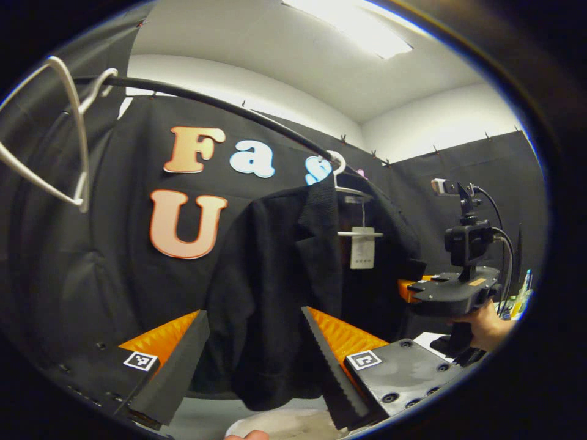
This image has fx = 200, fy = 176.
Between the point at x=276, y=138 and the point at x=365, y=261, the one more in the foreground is the point at x=365, y=261.
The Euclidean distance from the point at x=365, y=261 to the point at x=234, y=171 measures 30.0in.
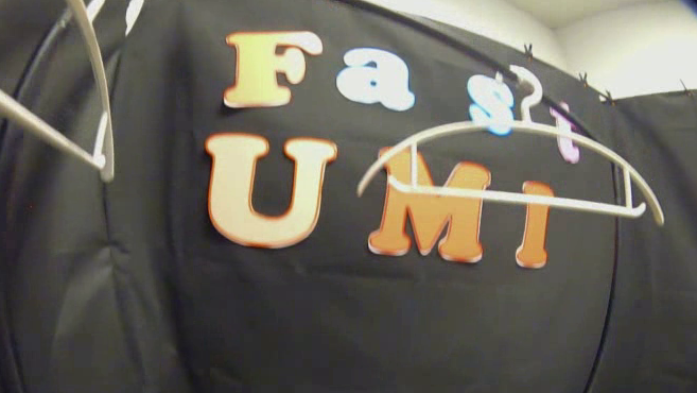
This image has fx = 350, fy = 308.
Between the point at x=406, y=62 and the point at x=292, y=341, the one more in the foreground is the point at x=292, y=341.
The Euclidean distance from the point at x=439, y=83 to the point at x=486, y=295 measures 28.5in.
